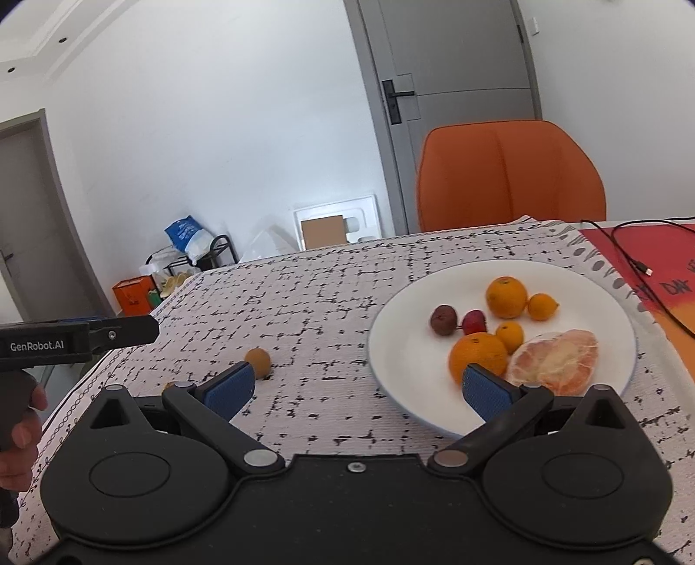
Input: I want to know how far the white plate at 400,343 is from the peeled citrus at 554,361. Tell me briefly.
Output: 0.12m or so.
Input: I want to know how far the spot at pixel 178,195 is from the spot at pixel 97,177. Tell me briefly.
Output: 0.87m or so.
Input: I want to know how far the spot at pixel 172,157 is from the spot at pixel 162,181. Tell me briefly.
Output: 0.19m or so.
